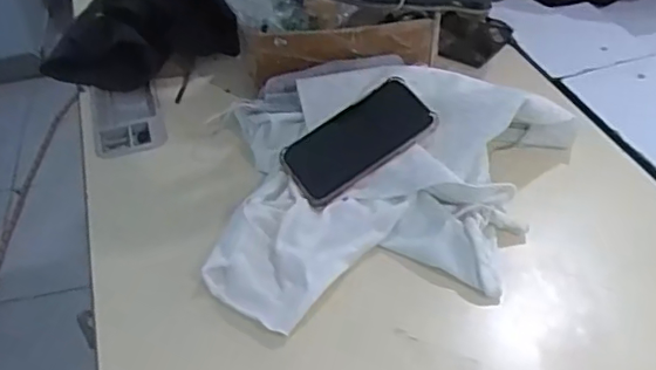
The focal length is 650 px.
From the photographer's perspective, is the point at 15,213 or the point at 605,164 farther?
the point at 15,213

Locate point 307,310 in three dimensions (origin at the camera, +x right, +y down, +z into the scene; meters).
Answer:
(-0.016, 0.101, 0.522)

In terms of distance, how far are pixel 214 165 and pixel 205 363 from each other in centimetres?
24.4

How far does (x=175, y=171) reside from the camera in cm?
66.2

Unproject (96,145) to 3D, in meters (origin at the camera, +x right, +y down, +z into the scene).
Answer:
(-0.258, -0.044, 0.729)

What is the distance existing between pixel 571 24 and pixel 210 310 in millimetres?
624

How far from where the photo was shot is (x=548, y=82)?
0.762 metres

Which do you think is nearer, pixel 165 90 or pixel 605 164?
pixel 605 164

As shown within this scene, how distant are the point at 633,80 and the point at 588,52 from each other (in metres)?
0.077

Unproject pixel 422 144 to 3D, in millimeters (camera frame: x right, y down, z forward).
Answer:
(89, -38, 618)

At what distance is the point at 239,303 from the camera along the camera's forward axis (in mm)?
533

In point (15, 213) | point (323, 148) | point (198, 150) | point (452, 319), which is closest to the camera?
point (452, 319)

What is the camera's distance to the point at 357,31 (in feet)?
2.302

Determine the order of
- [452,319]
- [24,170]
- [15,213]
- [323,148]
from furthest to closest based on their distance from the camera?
[24,170] > [15,213] > [323,148] > [452,319]

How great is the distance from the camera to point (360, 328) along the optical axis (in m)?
0.517

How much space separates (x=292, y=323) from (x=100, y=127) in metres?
0.373

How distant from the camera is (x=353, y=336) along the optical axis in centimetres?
51.5

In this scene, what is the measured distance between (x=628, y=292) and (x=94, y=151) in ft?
1.810

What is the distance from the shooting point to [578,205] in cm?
61.7

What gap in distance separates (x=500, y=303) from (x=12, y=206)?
1.656 metres

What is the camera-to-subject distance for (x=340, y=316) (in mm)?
522

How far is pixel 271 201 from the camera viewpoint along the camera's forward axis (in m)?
0.611

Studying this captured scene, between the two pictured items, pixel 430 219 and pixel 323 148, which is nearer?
pixel 430 219
